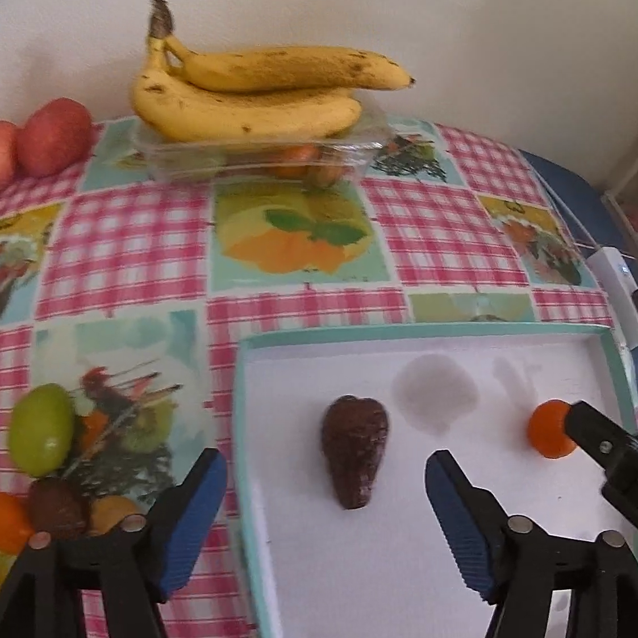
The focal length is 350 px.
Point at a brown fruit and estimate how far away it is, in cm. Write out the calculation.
Position in the image: (354, 448)
Edges: (320, 448), (383, 457)
Size in pixels = √((383 - 320)² + (457 - 448)²) = 64 px
Actual size ≈ 3.0 cm
Distance from the camera = focal length × actual size / size in pixels = 350 × 3.0 / 64 = 16.4 cm
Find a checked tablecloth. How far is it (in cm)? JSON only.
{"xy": [136, 255], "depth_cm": 19.9}
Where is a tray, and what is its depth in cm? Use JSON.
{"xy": [601, 338], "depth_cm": 23.0}
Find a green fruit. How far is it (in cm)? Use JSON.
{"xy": [41, 437], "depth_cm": 12.9}
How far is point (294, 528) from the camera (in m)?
0.163
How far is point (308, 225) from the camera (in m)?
0.231
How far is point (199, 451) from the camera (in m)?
0.172
